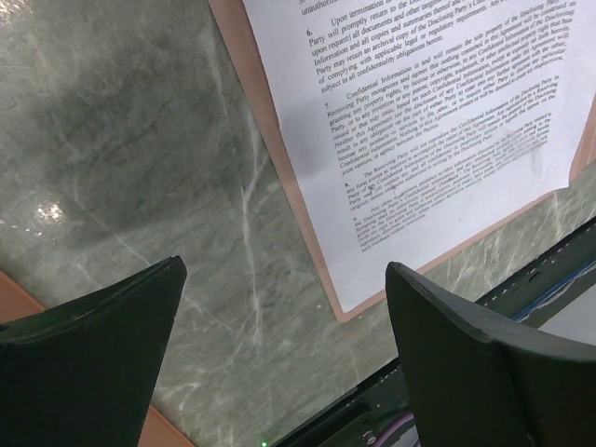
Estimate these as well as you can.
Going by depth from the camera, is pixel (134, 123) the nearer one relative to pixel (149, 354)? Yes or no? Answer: No
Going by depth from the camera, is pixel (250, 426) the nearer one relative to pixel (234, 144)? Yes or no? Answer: No
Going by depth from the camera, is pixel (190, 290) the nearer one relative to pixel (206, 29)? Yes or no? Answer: No
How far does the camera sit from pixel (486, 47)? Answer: Pixel (486, 47) appears at a camera distance of 8.1 inches.
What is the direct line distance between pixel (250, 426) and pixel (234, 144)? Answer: Taking depth into account, pixel (250, 426) and pixel (234, 144) are 8.7 inches apart.
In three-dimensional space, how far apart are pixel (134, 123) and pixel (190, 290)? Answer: The Euclidean distance from pixel (134, 123) to pixel (190, 290) measures 3.6 inches.
